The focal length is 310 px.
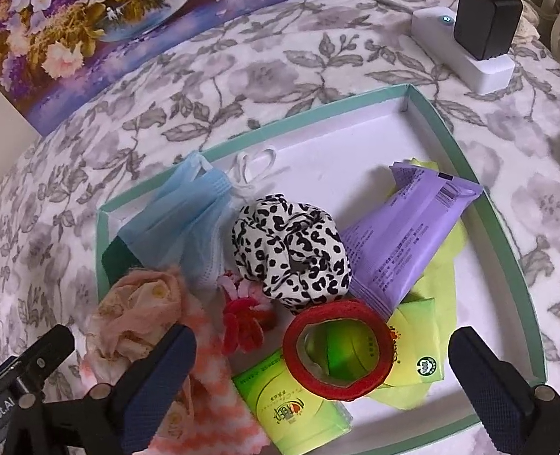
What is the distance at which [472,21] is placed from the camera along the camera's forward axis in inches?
6.50

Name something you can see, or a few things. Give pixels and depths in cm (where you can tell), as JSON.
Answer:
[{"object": "blue face mask", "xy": [186, 221], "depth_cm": 18.2}, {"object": "leopard scrunchie", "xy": [289, 250], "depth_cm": 15.9}, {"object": "purple packet", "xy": [413, 231], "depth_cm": 14.8}, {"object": "green-rimmed tray", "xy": [502, 246], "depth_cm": 14.4}, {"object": "red tape ring", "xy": [339, 354]}, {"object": "black charger", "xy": [482, 23], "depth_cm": 15.7}]

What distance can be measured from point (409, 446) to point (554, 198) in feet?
0.668

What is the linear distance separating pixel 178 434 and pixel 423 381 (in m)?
0.138

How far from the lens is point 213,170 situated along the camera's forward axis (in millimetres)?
194

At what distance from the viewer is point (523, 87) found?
0.648 feet

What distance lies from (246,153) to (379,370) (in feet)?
0.591

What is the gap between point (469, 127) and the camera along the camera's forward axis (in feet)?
0.660

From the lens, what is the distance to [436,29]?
21.6 centimetres

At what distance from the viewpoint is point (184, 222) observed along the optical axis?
0.182 metres

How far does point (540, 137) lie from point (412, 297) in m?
0.188

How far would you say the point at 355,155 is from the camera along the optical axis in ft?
0.714

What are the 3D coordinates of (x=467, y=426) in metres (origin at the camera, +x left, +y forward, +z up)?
(-0.097, 0.114, -0.108)

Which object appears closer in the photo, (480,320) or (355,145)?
(480,320)

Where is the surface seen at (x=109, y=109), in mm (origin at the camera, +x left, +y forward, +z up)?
(248, 362, 167)

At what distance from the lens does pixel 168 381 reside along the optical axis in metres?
0.085

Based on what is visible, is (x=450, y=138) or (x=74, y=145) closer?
(x=450, y=138)

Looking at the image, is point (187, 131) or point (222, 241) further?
point (187, 131)
